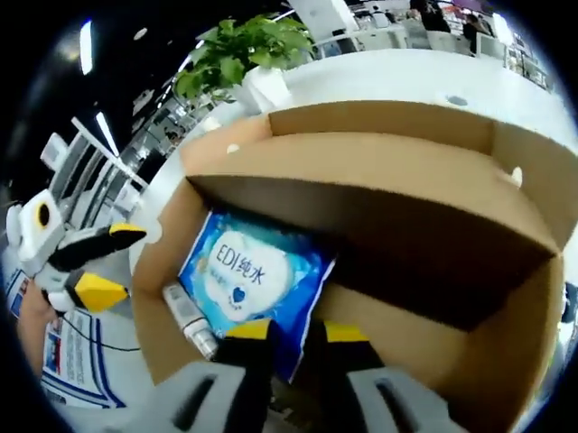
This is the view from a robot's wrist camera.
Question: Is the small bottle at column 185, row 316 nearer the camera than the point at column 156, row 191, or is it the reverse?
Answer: small bottle at column 185, row 316

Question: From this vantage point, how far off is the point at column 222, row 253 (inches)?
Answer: 7.2

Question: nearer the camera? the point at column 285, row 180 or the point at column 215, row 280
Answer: point at column 285, row 180

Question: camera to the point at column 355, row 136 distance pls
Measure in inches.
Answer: 6.6

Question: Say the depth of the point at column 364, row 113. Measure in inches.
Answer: 6.8

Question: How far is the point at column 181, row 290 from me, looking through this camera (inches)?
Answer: 7.1

